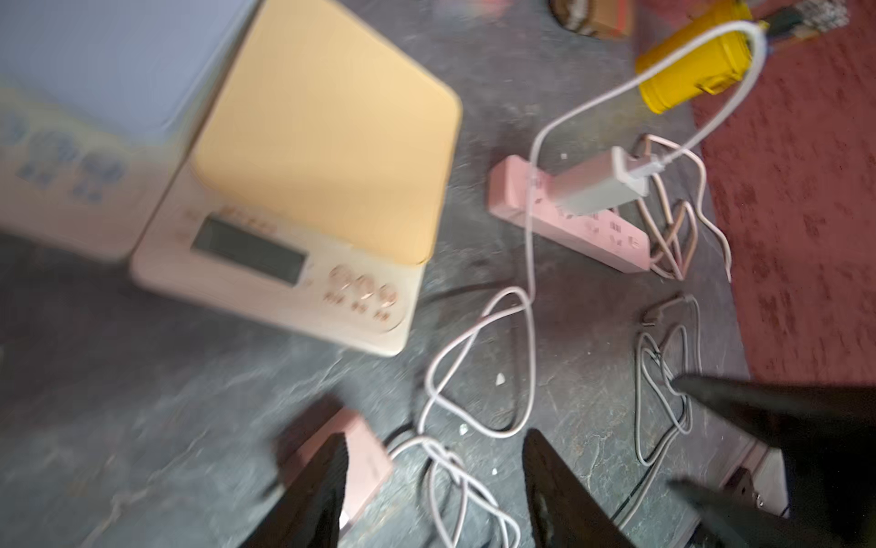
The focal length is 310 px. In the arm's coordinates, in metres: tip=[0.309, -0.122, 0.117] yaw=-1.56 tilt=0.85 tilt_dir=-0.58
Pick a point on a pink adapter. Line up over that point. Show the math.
Pink adapter: pixel (365, 455)
Spot straight below the gripper: (340, 395)
Error right in the picture ~ 0.008 m
Error up in the picture ~ -0.026 m
Picture right, in the arm's axes = (cos(yaw), sin(yaw)) = (cos(-1.56), sin(-1.56)) = (0.011, -1.000)
Picture up, in the arm's axes = (-sin(yaw), cos(yaw)) = (1.000, 0.011)
Move = error right * picture right + error up * picture up = 0.008 * (0.011, -1.000) + (-0.026) * (1.000, 0.011) = (-0.026, -0.008) m
New position = tip + move = (0.309, -0.122) + (-0.026, -0.008) = (0.283, -0.130) m
Length of the move = sqrt((-0.026)**2 + (-0.008)**2) = 0.027 m
Lined up to begin with (within 0.02 m)? 0.027 >= 0.02, so no
